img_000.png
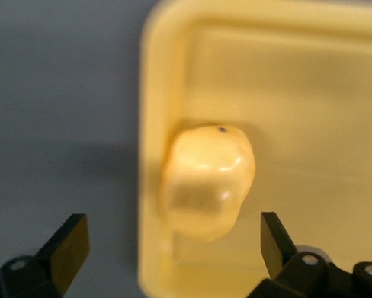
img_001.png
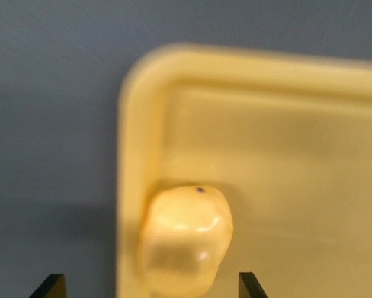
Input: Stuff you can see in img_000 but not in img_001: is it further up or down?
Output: down
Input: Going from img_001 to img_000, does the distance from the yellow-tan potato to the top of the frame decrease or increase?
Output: decrease
